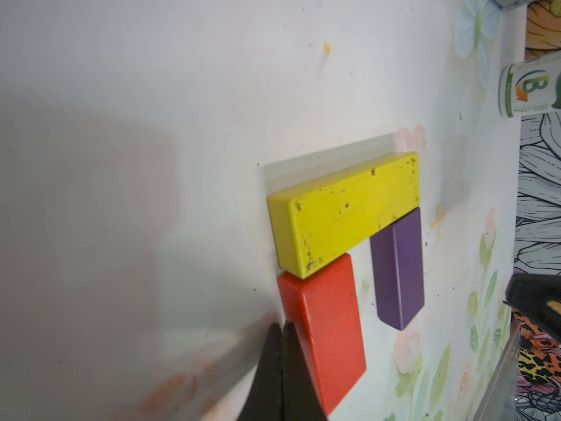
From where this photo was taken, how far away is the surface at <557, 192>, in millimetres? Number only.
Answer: 349
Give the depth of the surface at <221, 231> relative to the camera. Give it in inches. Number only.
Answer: 3.2
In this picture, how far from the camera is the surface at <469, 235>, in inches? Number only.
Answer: 8.9
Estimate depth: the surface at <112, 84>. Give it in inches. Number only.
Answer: 2.4
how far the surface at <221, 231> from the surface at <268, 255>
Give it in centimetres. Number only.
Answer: 2.3
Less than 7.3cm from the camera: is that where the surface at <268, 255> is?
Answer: no
